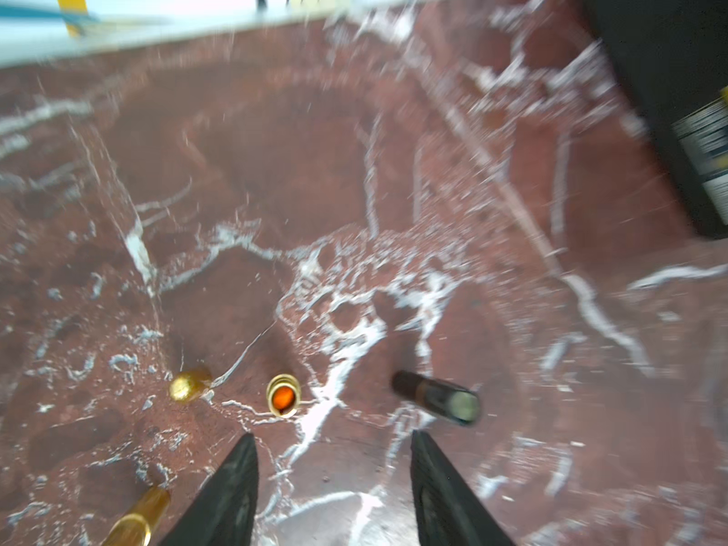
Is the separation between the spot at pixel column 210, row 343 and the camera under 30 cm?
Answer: Yes.
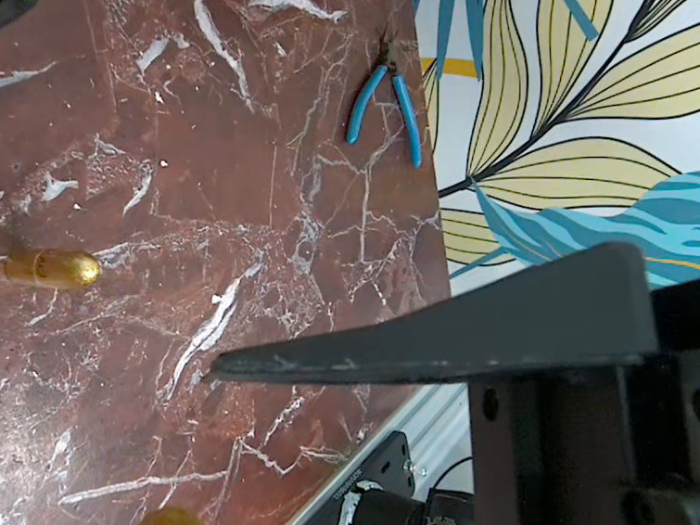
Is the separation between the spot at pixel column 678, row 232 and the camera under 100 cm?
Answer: Yes.
